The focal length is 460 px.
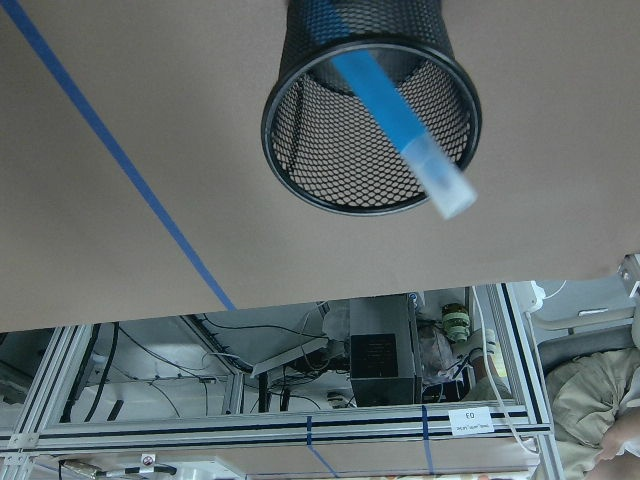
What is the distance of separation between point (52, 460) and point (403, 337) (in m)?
0.853

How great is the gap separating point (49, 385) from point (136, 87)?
1.047 m

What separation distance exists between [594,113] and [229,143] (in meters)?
0.243

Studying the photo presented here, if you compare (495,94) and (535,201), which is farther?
(535,201)

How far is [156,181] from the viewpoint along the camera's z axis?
0.359 metres

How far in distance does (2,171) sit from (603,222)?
48.5cm

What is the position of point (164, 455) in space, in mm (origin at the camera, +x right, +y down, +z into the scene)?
(-326, 455, 963)

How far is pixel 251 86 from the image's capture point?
0.288 meters

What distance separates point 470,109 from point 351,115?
7.6 centimetres

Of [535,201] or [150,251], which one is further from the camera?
[150,251]

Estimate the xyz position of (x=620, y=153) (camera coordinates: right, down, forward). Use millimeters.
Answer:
(212, -60, 324)

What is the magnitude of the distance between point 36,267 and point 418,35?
1.448 feet

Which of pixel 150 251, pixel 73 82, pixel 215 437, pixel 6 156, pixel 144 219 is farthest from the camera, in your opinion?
pixel 215 437

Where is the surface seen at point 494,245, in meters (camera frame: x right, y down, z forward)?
(0.156, 0.006, 0.414)

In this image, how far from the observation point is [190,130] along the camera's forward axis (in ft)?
1.041

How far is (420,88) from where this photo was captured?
8.99 inches

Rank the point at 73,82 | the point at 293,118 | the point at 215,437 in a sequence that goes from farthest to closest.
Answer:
the point at 215,437
the point at 73,82
the point at 293,118

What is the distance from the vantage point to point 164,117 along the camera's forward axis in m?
0.310

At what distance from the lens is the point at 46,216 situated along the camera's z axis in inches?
15.57

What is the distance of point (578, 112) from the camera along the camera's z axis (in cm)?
29.7

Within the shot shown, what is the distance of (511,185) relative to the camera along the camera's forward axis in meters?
0.354

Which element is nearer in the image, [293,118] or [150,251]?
[293,118]

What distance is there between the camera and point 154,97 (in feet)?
0.973
